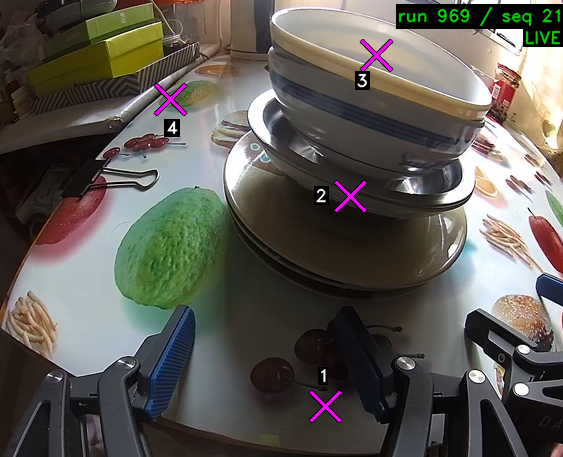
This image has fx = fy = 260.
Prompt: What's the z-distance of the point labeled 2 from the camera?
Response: 0.093 metres

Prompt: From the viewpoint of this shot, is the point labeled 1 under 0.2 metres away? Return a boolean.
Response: True

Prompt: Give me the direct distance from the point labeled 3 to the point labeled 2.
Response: 0.110 metres

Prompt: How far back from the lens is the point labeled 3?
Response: 0.131 metres

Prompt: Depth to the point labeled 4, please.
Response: 0.282 metres

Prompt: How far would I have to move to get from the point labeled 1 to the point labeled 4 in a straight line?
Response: 0.344 metres

